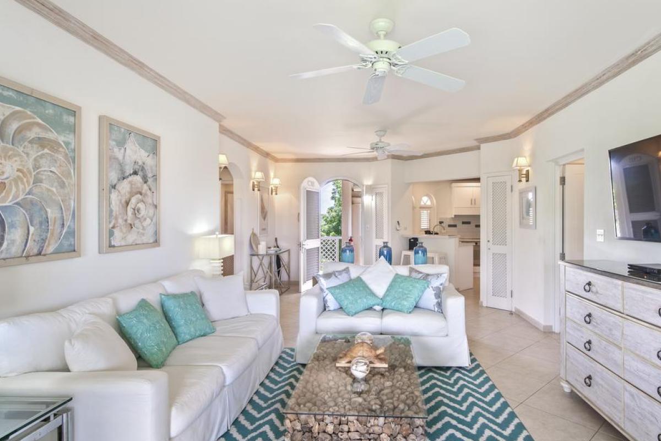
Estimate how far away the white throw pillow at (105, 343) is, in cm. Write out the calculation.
Opposite edges: (64, 355), (135, 355)
Real size ≈ 34.9 cm
Apparent size = 135 - 64 = 71 px
Focal length ≈ 360 px
Depth = focal length · real size / apparent size = 360 · 34.9 / 71 = 177.0 cm
